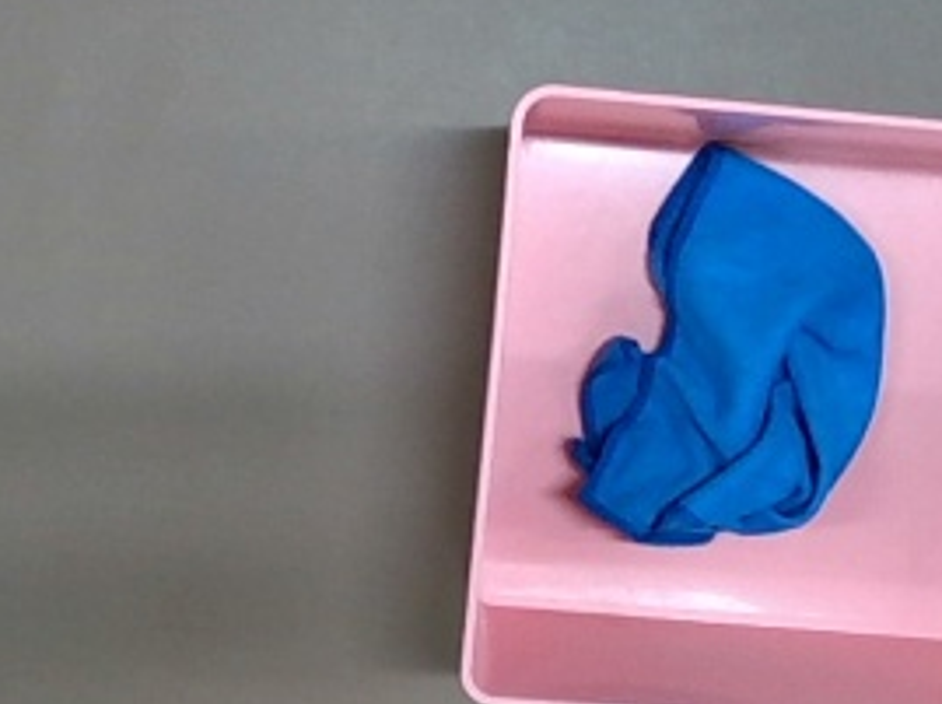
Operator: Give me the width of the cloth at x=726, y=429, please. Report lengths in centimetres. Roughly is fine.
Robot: 10 cm
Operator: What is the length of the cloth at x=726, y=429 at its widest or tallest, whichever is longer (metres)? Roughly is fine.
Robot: 0.16 m
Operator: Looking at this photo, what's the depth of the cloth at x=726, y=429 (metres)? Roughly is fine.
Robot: 0.58 m
